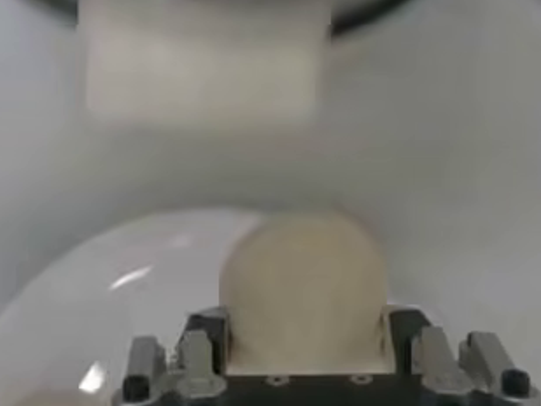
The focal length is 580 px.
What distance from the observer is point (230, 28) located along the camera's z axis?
0.191m

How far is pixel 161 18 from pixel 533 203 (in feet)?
1.089

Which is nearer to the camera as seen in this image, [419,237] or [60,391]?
[60,391]

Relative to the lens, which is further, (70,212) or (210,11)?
(70,212)

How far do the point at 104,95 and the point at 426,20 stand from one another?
0.952 feet

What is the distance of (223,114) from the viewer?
202 mm

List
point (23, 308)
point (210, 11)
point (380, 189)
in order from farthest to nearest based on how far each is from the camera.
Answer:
point (380, 189)
point (23, 308)
point (210, 11)

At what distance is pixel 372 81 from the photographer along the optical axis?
405mm

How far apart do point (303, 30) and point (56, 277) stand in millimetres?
237

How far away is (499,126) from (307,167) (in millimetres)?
146

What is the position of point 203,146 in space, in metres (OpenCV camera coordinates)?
(-0.045, -0.038, 0.390)

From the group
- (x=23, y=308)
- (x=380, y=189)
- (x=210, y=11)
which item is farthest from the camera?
(x=380, y=189)

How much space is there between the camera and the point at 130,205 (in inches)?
15.08

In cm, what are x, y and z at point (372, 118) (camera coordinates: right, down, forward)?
(7.2, -6.0, 40.5)

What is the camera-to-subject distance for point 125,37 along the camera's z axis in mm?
188

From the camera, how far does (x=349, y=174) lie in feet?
1.321

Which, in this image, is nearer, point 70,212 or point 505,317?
point 70,212

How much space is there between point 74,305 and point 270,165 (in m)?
0.155

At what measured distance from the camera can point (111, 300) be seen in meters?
0.368

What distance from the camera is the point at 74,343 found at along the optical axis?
36.7 cm

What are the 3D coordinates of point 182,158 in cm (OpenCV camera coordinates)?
(-5.9, -3.0, 38.8)

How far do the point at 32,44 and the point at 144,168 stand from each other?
0.357ft

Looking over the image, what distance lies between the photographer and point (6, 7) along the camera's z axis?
0.374 metres
